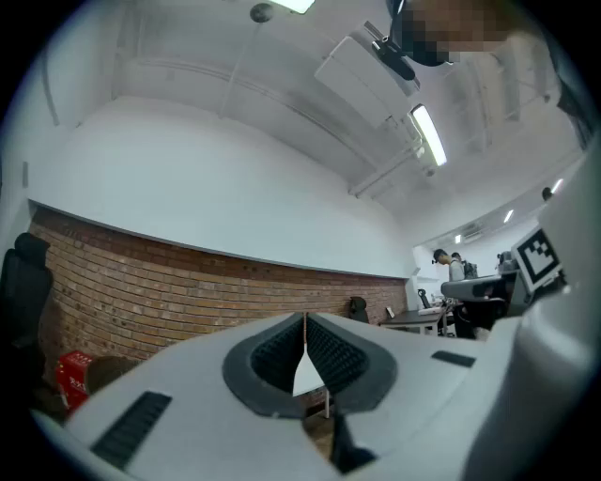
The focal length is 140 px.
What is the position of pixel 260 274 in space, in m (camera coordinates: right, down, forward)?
(-0.348, 0.277, 1.101)

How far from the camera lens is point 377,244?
2.17 m

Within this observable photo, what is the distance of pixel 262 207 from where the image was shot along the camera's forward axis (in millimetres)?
1188

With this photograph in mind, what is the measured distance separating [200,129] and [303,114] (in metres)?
1.23

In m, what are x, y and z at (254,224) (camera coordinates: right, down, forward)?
(-0.386, -0.134, 1.086)

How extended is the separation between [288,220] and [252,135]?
124.1 centimetres

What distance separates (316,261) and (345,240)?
1.895 ft

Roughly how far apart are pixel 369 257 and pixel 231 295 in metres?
1.75

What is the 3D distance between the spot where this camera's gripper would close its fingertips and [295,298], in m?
1.18

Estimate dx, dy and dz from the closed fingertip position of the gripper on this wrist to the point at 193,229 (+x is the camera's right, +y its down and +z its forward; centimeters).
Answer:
(-73.8, -12.7, 69.1)

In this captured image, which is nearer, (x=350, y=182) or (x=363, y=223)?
(x=363, y=223)

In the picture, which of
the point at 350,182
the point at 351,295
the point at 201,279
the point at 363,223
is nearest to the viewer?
the point at 201,279

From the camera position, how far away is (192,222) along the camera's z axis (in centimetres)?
80.7

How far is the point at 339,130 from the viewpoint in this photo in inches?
68.54

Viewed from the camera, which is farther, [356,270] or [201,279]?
[356,270]

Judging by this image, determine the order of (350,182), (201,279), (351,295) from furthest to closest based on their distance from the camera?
(350,182) → (351,295) → (201,279)

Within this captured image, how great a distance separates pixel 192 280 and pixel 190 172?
0.85 metres

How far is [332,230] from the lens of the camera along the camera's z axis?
1.62 metres

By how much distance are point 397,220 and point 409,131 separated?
7.682ft

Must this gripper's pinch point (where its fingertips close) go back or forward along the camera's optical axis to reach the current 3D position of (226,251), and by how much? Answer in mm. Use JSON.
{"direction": "forward", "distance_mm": 778}

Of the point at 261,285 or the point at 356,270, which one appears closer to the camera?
the point at 261,285

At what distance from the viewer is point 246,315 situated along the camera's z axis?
0.92 m

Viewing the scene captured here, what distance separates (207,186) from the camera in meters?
0.95

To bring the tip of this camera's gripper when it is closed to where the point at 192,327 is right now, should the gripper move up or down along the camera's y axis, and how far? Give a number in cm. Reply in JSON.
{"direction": "down", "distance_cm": 50.7}

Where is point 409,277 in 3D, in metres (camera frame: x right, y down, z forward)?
(2.328, 0.807, 2.606)

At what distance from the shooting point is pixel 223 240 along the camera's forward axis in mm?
895

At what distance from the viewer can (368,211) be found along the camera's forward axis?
2.45 metres
